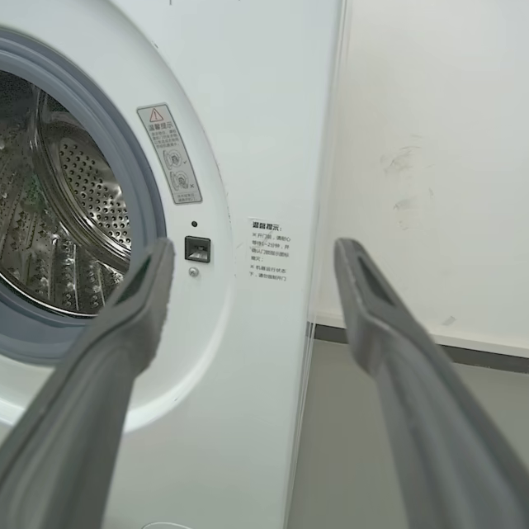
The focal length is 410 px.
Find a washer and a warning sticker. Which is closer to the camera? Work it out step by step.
Washer: pixel (39, 131), depth ≈ 79.7 cm
Warning sticker: pixel (156, 117), depth ≈ 31.8 cm
Comparison: 31.8 < 79.7
Answer: warning sticker
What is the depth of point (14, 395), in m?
0.48
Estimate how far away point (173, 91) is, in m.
0.30
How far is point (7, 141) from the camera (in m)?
0.74
